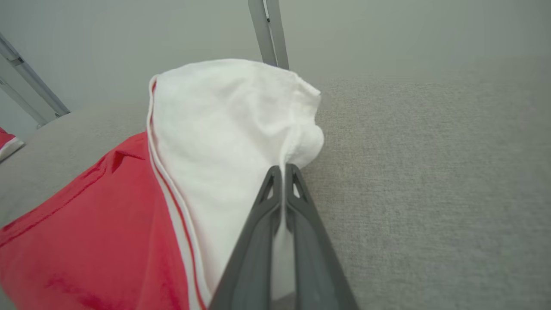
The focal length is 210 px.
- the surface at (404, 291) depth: 11 centimetres.
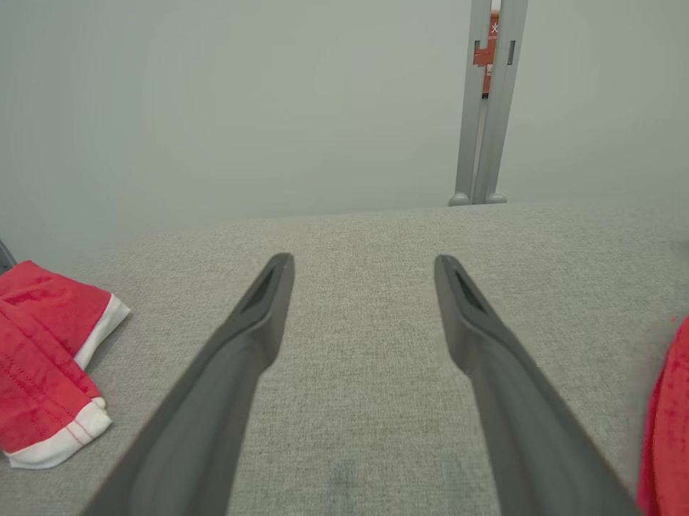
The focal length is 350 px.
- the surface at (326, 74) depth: 55 centimetres.
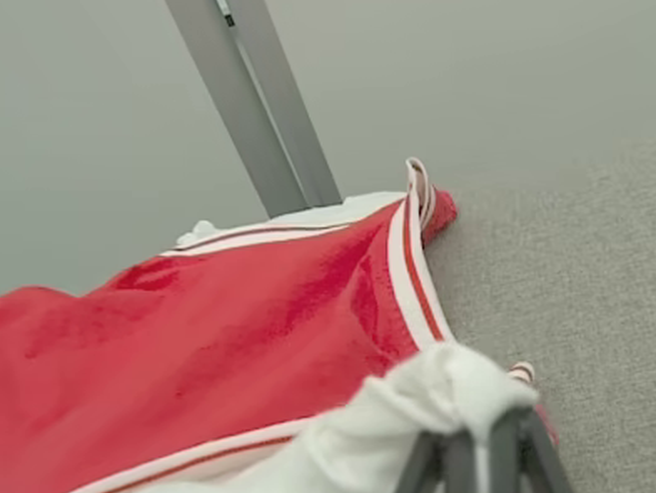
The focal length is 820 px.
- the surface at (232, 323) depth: 34 centimetres.
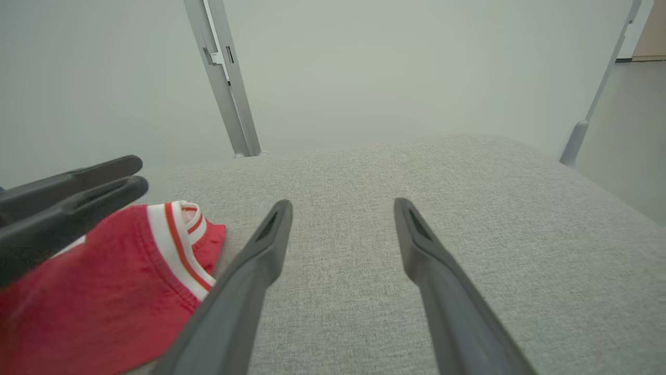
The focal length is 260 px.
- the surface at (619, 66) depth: 62 centimetres.
